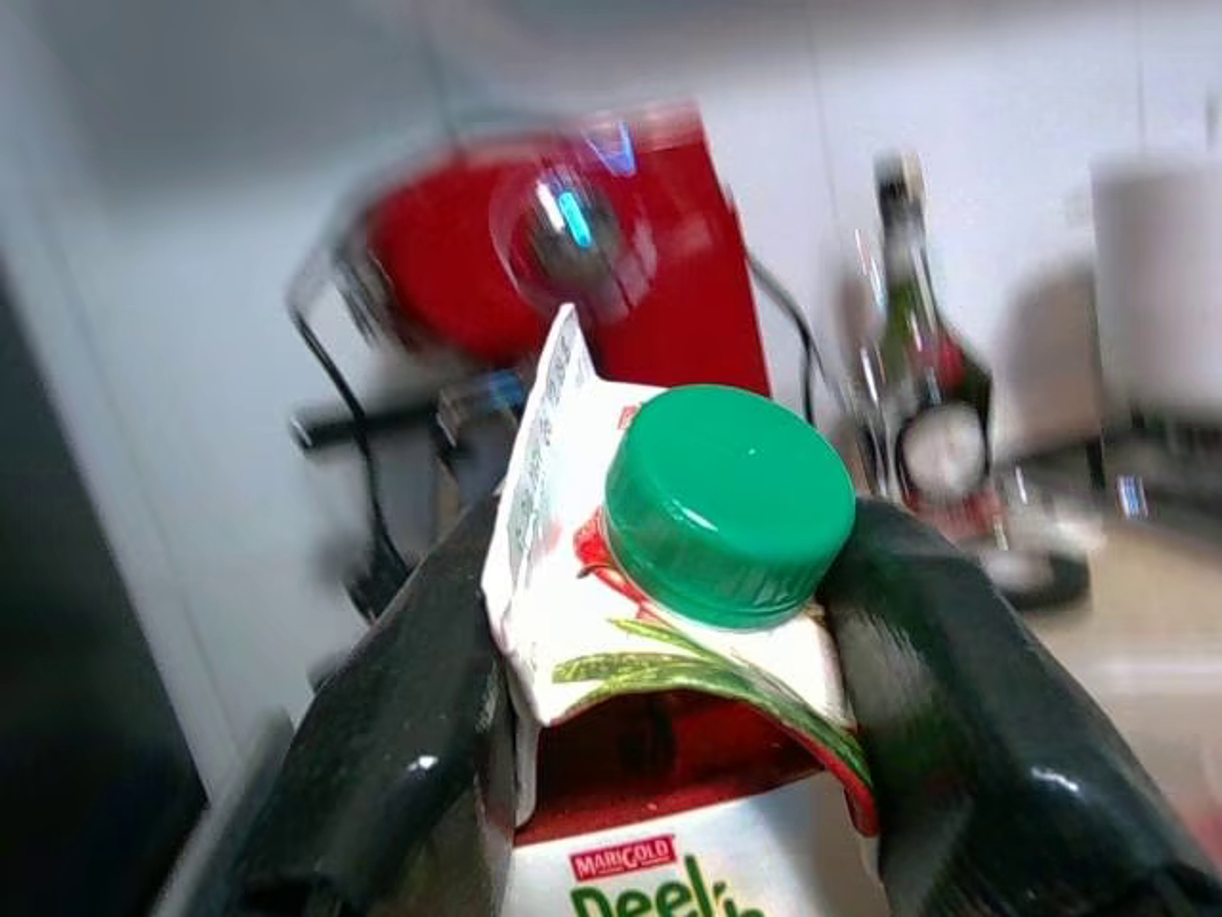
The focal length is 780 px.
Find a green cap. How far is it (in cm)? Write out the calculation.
Pixel: (728, 511)
Endpoints: (621, 444), (826, 569)
Size in pixels = sqrt((826 - 621)^2 + (569 - 444)^2) = 240 px
Physical size ≈ 2.5 cm
Distance from the camera = focal length * physical size / size in pixels = 780 * 2.5 / 240 = 8.1 cm
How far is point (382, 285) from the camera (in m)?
0.400
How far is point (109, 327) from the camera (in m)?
0.551
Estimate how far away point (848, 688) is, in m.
0.081
